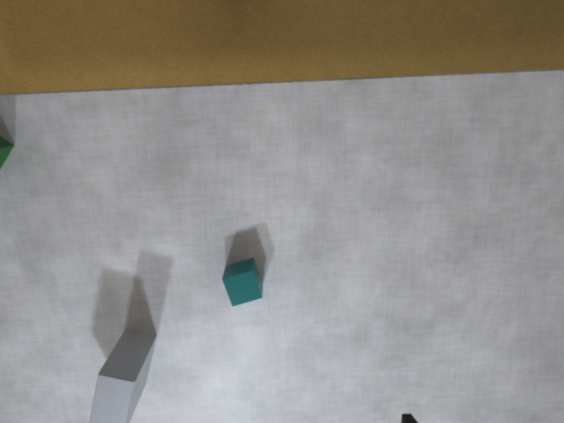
Q1. Can you tell me whether the box located at (x=121, y=381) or point (x=173, y=381) is closer to the camera?
A1. box located at (x=121, y=381)

Q2. depth of point (x=442, y=366)
Measure in inches. Leave out the unit.
A2. 18.0

Q3. how far away is the cube located at (x=243, y=281) from the camera in this shot
Measure in inches. Leave out the unit.
A3. 15.2

Q4. In the actual world, the box located at (x=121, y=381) is how far from point (x=39, y=361), in inches? Leave out the unit.
A4. 5.7

Q5. Is point (x=39, y=361) more remote from the camera than point (x=288, y=132)? Write 1 for yes and 0 for no.
A5. 1

Q6. Would point (x=25, y=208) be more than 6.7 inches from the camera in this shot? Write 1 for yes and 0 for no.
A6. 1

Q7. is point (x=226, y=305) closer than 39 inches to the camera
Write 1 for yes and 0 for no.
A7. 1

